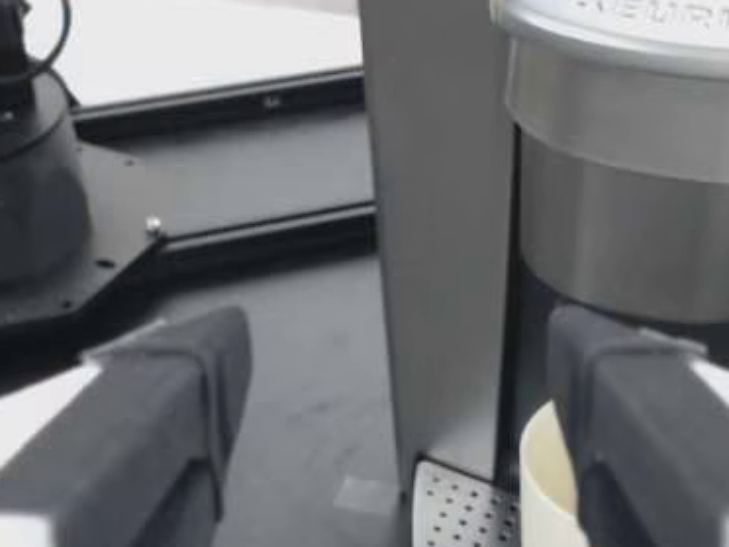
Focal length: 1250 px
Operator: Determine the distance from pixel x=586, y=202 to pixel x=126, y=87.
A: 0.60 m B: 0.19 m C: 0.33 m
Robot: A
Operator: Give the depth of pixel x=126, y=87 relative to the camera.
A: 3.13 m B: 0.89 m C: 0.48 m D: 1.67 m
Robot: B
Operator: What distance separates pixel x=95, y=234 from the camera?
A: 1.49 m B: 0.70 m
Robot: B
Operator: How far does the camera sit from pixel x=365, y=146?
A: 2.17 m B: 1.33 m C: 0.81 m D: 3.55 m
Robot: C
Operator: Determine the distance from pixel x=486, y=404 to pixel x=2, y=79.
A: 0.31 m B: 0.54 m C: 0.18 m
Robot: A
